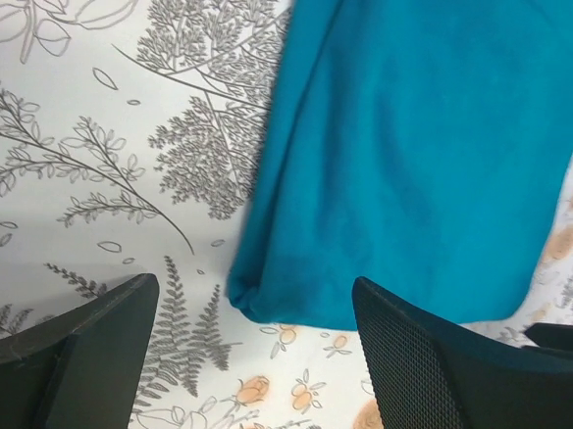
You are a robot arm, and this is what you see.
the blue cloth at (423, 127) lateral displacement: Right by 2.9in.
